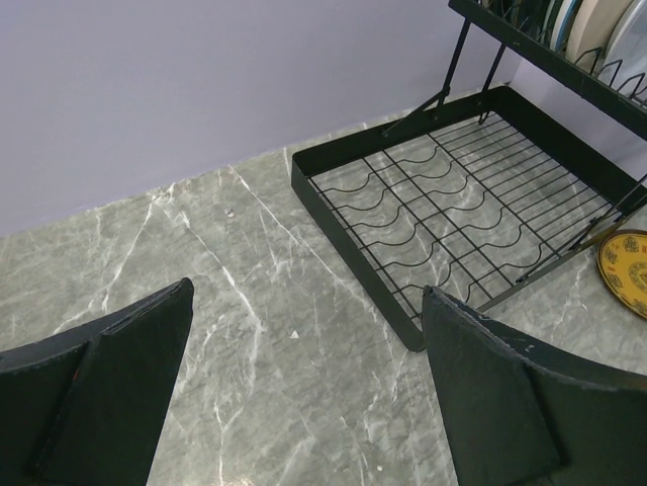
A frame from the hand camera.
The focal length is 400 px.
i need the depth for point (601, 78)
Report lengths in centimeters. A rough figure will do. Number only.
36
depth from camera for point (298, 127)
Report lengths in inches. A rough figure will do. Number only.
24
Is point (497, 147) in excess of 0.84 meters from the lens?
no
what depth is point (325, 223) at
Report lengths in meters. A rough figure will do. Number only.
0.50
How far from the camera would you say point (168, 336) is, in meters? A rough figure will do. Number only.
0.13
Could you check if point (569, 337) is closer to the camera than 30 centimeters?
no
